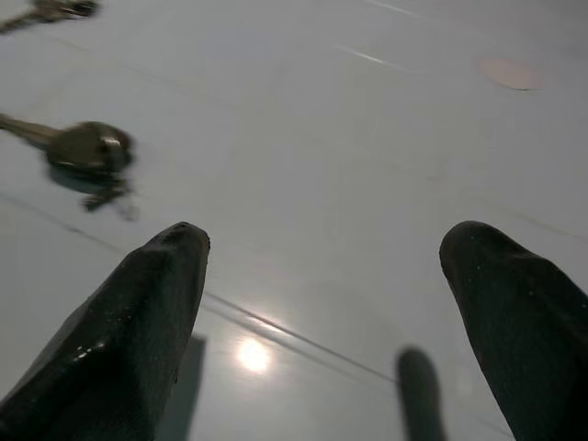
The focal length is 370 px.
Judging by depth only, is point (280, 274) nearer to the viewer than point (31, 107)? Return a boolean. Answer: true
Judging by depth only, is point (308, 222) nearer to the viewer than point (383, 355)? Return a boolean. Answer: false
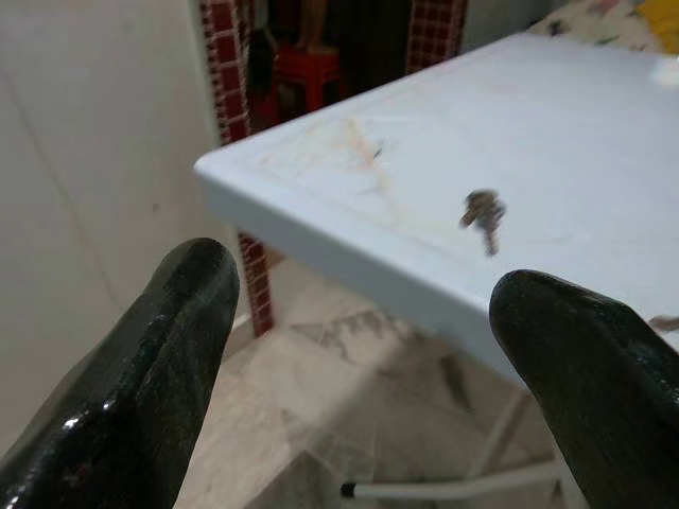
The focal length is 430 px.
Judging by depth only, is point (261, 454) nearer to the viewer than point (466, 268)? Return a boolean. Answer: false
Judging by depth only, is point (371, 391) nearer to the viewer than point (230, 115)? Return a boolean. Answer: false
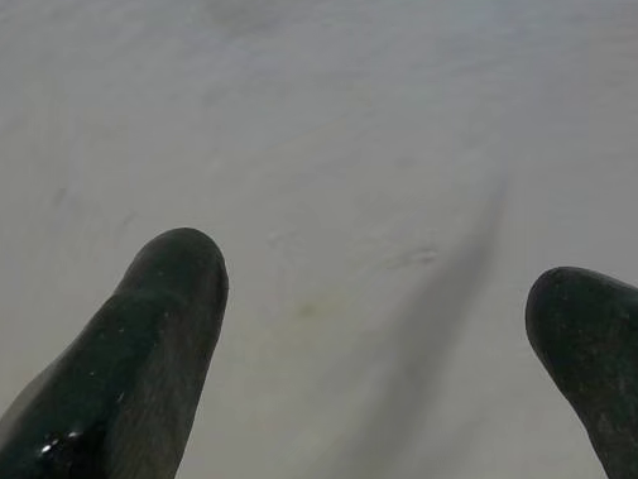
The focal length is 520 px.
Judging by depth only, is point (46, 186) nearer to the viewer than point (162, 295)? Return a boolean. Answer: false
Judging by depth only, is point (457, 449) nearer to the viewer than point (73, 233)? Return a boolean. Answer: false
